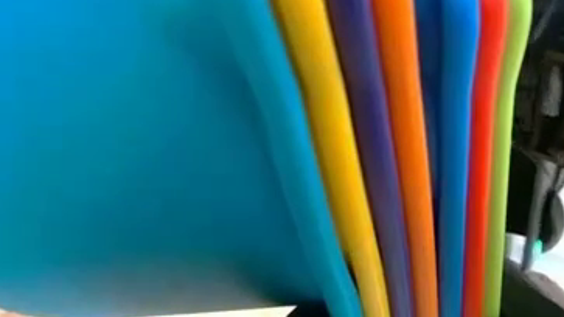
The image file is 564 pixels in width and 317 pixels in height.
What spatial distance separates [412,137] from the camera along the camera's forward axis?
6.5 centimetres

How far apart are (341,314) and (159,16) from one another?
0.047 meters

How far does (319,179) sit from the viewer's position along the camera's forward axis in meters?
0.065

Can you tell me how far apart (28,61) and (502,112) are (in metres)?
0.067

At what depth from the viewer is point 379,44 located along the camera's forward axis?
0.061 m

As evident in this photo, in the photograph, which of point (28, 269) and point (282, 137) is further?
point (28, 269)

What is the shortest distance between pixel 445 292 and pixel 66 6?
0.066 meters

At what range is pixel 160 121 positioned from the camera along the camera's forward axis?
0.074m

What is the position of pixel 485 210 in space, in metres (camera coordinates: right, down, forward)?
(0.029, 0.007, 0.068)

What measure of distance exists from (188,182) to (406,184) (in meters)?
0.032

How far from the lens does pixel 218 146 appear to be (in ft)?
0.240

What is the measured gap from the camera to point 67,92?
7.7 cm

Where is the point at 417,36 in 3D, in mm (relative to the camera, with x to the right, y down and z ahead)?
(17, -16, 63)

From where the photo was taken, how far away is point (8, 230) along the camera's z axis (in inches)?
3.45

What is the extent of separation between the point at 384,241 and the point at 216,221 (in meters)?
0.026

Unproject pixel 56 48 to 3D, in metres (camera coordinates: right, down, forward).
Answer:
(-0.030, -0.015, 0.076)

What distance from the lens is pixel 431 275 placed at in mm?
70

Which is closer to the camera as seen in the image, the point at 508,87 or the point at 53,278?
the point at 508,87

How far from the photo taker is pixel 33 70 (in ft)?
0.255
